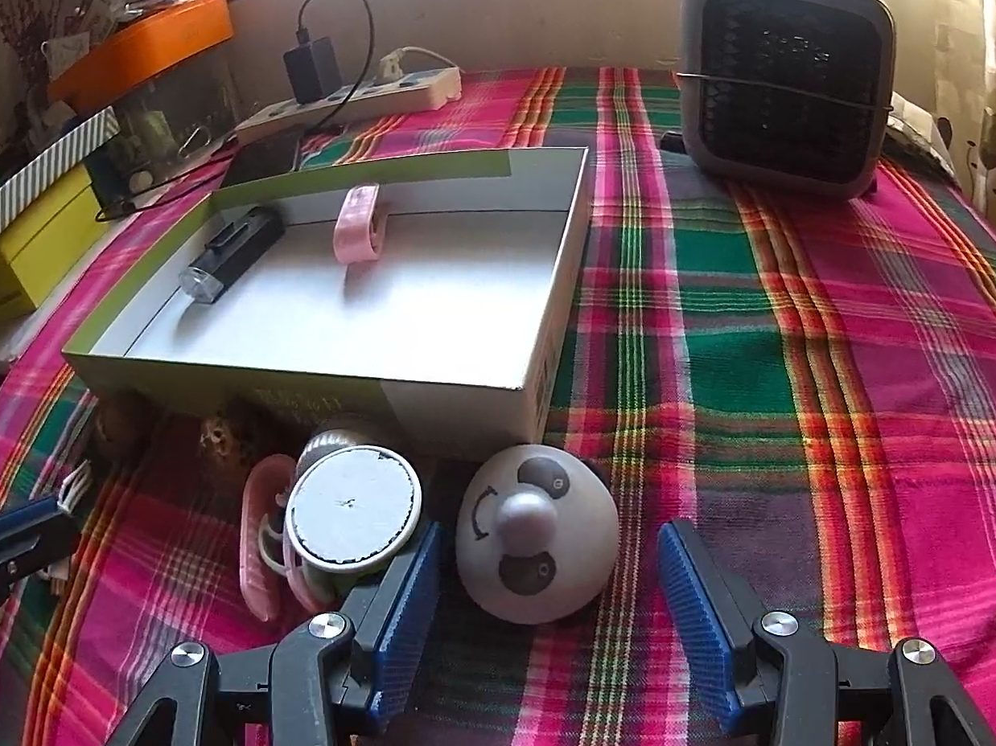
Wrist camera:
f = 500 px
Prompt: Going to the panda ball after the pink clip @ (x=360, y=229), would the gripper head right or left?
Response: Right.

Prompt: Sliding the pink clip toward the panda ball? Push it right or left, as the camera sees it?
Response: Right.

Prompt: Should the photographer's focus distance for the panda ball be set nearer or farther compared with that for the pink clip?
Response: Nearer.

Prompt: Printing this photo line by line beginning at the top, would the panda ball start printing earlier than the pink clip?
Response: No.

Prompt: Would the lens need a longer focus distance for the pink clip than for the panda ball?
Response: Yes.

